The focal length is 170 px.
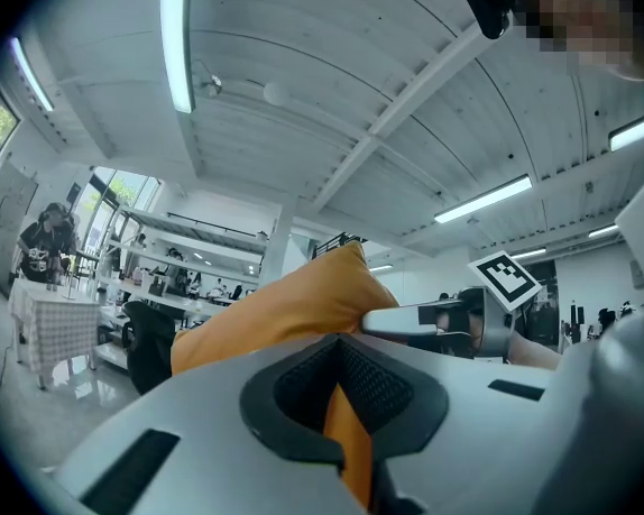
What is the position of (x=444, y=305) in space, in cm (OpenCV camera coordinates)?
(11.3, 4.6, 13.2)

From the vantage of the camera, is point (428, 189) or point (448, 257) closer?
point (428, 189)

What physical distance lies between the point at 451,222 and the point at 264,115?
322.9 cm

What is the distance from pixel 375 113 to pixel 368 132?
0.224m

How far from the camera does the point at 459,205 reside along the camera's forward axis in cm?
154.7

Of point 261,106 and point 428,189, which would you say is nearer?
point 261,106

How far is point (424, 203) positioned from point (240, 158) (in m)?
2.750

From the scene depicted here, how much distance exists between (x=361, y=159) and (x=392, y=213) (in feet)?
4.696

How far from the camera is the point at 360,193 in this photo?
7.769 feet

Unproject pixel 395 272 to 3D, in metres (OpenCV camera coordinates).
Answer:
(2.145, 0.444, 4.684)

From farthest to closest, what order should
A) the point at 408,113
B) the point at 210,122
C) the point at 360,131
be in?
1. the point at 210,122
2. the point at 360,131
3. the point at 408,113

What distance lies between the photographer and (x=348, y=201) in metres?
2.615

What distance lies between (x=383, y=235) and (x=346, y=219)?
877 millimetres

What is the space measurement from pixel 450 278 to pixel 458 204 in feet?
7.908

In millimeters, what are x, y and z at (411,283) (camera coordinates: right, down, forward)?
(2368, 712, 4150)

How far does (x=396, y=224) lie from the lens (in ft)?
10.045

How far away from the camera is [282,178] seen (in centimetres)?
231.2

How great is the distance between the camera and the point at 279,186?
2.497 meters

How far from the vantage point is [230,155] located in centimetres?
192.0

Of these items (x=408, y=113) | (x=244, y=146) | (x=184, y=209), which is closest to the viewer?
(x=408, y=113)

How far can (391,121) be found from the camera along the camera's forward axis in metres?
1.073

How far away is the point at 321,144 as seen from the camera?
1.644 metres

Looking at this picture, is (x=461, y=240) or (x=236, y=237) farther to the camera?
(x=461, y=240)
